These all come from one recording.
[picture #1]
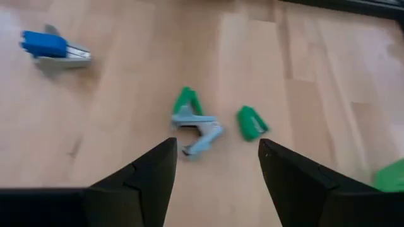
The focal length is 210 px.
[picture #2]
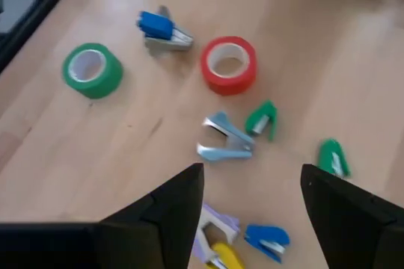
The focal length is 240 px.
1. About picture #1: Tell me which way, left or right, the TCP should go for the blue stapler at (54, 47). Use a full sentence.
The side of the gripper that the blue stapler at (54, 47) is on is the left.
